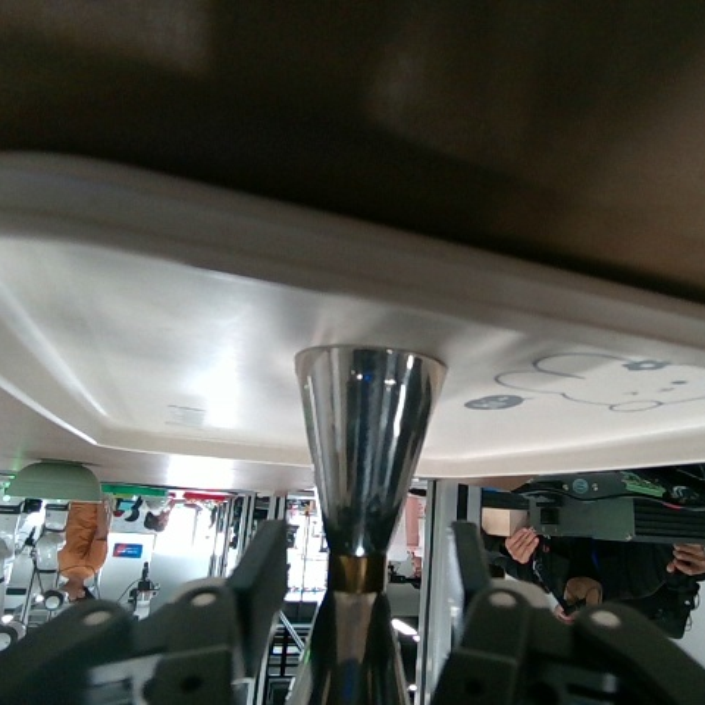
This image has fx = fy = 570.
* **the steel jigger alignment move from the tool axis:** right: 3 millimeters and up: 55 millimeters
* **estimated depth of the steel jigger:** 138 millimeters
